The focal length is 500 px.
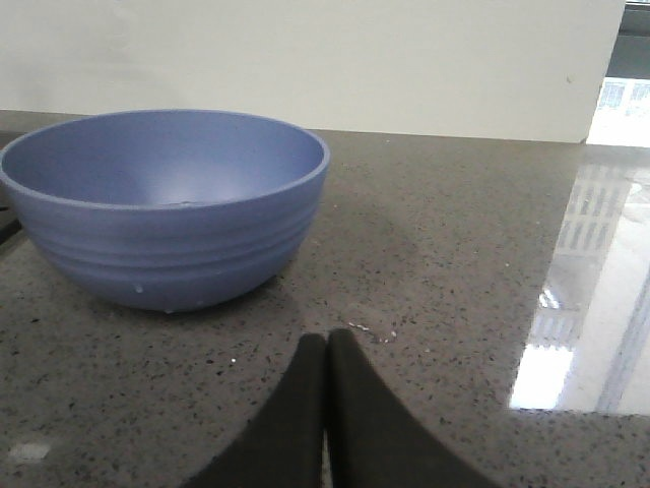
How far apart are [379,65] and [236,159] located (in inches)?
11.07

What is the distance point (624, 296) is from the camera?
0.286 m

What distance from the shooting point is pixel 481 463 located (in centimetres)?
17.9

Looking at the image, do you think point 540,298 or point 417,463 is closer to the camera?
point 417,463

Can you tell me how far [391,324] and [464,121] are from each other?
37.4 centimetres

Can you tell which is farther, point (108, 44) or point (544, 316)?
point (108, 44)

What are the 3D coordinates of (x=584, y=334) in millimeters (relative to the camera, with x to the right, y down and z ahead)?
(128, 51, 251)

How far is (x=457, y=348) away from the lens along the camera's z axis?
0.770 ft

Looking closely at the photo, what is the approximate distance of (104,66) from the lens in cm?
53.9

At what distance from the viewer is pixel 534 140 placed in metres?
0.564

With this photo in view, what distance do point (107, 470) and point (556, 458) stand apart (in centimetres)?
15.7

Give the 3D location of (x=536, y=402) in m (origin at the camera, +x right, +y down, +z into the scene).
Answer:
(0.086, 0.070, 0.208)

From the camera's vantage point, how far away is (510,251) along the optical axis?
1.066ft

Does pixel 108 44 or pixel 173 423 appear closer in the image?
pixel 173 423

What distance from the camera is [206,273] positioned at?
203mm

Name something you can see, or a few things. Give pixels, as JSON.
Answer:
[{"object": "light-blue ribbed round bowl", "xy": [164, 202]}]

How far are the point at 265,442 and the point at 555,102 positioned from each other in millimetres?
563

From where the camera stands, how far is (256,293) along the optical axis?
10.41 inches
